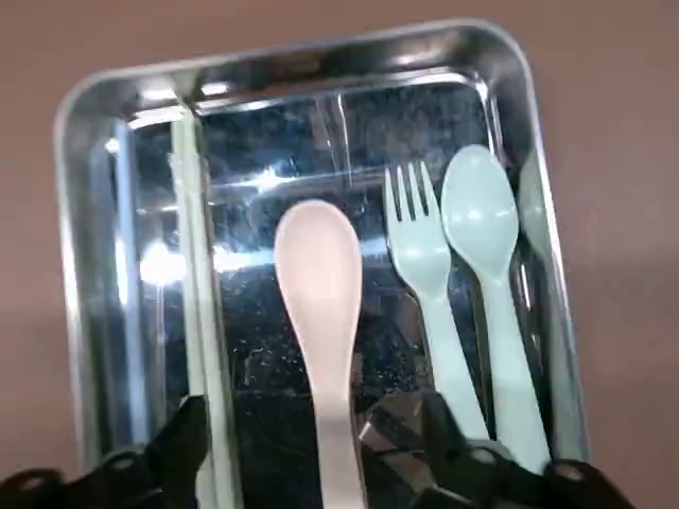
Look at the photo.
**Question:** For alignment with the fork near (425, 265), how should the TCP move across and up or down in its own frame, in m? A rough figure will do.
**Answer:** right 0.04 metres; up 0.05 metres

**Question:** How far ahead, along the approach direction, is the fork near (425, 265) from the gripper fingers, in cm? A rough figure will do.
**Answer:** 3 centimetres

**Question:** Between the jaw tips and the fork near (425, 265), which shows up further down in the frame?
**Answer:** the jaw tips

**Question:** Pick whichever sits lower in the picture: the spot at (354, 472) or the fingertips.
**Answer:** the spot at (354, 472)

